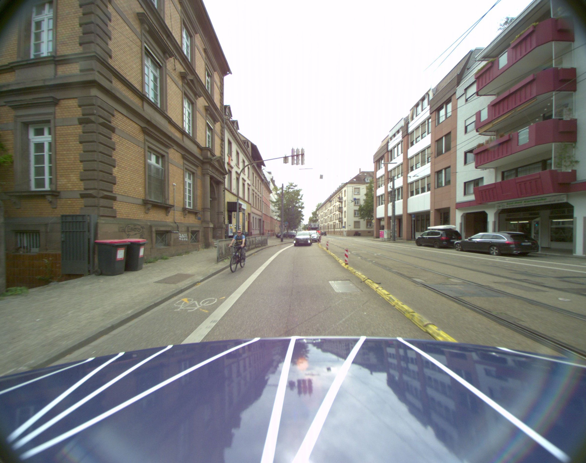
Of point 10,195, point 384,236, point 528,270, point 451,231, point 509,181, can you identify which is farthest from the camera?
point 384,236

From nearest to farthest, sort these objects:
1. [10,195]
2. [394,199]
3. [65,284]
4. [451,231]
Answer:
[65,284]
[10,195]
[451,231]
[394,199]

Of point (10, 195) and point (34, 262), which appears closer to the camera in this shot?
point (34, 262)

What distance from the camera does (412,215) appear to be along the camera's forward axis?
26.3m

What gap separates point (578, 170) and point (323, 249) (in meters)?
14.9

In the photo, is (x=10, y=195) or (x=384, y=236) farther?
(x=384, y=236)

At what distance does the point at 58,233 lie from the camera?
6229mm

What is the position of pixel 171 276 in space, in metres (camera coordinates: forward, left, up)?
(7.19, 4.27, -1.49)

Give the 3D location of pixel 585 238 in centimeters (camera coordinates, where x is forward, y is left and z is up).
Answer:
(1081, -1533, -27)

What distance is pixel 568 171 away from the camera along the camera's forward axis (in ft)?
36.9

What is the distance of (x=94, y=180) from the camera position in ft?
21.2

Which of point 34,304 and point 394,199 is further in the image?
point 394,199

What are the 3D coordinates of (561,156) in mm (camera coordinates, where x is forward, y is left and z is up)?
(11404, -14784, 4289)

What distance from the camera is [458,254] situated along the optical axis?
1434cm

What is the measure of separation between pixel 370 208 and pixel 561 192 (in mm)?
39927

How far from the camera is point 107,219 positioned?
22.4ft

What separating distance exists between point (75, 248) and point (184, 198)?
6.19 m

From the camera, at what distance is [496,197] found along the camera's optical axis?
46.6 feet

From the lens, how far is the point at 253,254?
14612mm

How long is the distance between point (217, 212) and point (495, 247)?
19117mm

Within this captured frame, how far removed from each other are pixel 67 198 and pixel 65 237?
1429mm

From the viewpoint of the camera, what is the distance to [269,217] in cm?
4897

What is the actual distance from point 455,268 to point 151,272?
12.2m
